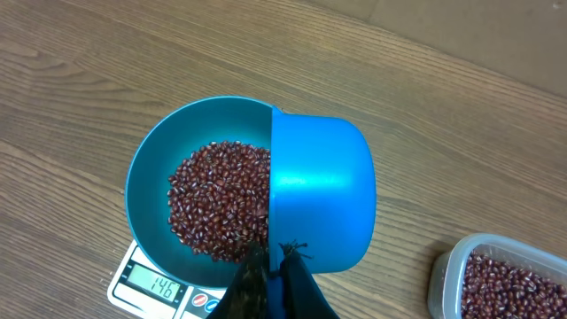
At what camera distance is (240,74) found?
0.398 meters

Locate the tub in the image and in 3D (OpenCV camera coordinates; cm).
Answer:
[447,265], at (16.2, 10.4, 27.6)

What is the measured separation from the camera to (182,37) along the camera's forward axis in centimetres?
40.9

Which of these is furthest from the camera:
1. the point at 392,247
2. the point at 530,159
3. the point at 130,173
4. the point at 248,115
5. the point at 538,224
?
the point at 530,159

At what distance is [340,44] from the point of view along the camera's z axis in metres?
0.430

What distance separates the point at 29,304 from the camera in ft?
0.946

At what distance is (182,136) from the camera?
0.932 ft

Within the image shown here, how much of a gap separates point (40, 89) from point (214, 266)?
32.7 cm

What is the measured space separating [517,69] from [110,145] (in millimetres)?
578

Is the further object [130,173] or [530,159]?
[530,159]

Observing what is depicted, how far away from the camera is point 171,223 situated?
0.277 metres

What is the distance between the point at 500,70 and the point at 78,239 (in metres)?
0.613

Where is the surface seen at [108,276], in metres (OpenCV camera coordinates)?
(-0.183, 0.126, 0.303)

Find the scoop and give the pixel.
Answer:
(320,191)

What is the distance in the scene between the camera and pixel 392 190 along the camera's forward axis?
36.3cm

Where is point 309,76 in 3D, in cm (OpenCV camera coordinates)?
(4.1, -11.5, 40.7)

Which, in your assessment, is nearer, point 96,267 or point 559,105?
point 96,267

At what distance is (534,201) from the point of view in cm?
37.5

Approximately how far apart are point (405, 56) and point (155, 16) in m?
0.376
